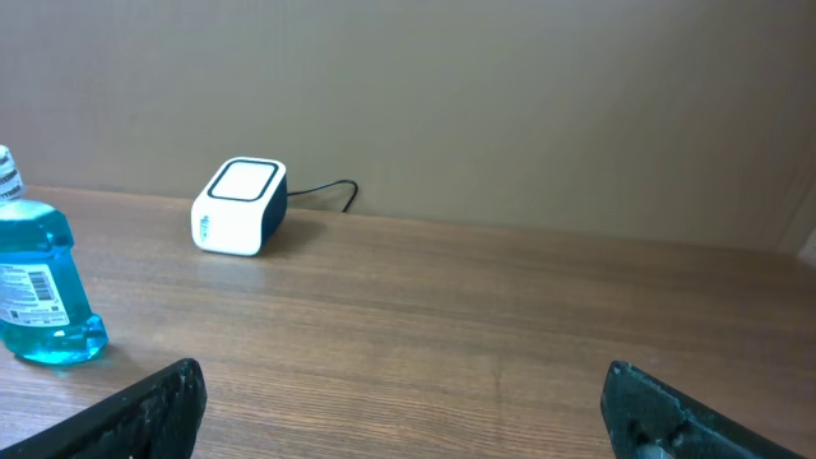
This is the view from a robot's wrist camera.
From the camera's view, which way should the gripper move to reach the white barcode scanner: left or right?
left

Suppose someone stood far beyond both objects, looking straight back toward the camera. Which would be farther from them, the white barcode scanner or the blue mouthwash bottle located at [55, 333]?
the blue mouthwash bottle

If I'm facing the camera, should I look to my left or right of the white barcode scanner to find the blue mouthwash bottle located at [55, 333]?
right

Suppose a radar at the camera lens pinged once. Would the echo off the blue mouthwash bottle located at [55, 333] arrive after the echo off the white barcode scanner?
no

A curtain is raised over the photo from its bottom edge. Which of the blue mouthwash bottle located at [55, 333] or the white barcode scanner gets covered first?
the blue mouthwash bottle

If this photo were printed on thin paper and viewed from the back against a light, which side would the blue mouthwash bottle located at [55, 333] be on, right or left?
right

